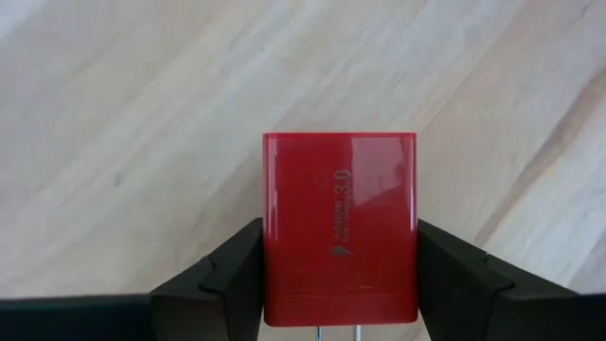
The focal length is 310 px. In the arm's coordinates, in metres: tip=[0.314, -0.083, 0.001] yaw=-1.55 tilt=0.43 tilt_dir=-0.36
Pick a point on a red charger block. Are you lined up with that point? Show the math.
Red charger block: pixel (339, 218)
Where the gripper would land: (333, 227)
Offset right in the picture ≈ -0.005 m
Offset up in the picture ≈ 0.005 m
Picture right, in the arm's axes = (cos(yaw), sin(yaw)) = (cos(-1.55), sin(-1.55)) = (0.021, -1.000)
Picture up, in the arm's axes = (-sin(yaw), cos(yaw)) = (1.000, 0.021)
Move = offset right · picture right + offset up · picture up = -0.005 · (0.021, -1.000) + 0.005 · (1.000, 0.021) = (0.005, 0.005) m
New position = tip + move = (0.314, -0.083) + (0.005, 0.005) = (0.319, -0.078) m
Length of the move = √(0.005² + 0.005²) = 0.007 m
Lined up (within 0.02 m)? 0.007 < 0.02, so yes
